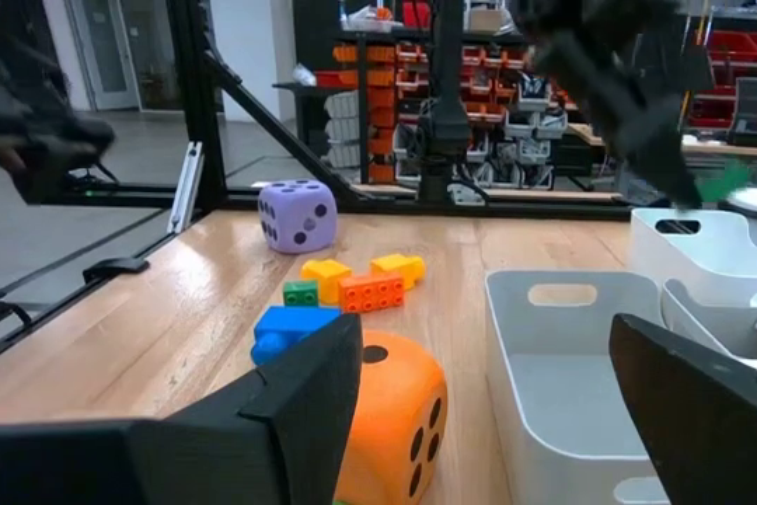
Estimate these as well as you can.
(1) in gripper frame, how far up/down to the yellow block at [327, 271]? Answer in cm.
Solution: down: 11.7
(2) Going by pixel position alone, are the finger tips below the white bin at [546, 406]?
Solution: No.
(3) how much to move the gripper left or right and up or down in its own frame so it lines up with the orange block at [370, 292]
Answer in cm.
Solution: left: 8.7, down: 13.7
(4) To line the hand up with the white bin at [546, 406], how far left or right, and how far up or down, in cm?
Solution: right: 6.2, down: 16.6
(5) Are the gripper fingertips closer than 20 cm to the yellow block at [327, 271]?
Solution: No.
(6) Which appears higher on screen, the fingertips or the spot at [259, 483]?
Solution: The fingertips.
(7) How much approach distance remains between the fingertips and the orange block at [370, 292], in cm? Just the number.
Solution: 31.3
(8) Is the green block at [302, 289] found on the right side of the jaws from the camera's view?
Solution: No.
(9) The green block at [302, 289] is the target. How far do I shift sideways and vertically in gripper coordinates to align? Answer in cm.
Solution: left: 14.6, down: 12.1
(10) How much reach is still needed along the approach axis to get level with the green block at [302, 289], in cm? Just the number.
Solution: 28.6
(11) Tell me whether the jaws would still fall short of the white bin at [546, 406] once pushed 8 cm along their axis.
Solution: Yes.
